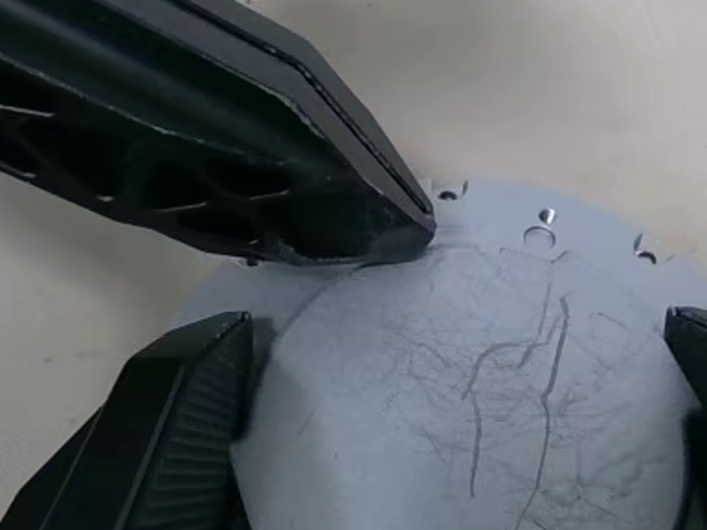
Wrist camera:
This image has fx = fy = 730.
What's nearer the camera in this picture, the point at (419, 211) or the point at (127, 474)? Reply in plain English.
It looks like the point at (127, 474) is nearer.
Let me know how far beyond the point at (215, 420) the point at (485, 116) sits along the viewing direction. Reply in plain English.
8.0 cm farther.
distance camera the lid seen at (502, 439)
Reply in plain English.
It's 8.7 cm away.
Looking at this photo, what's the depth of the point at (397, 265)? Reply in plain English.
Depth: 10.3 cm.
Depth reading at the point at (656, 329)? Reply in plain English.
About 9.6 cm.
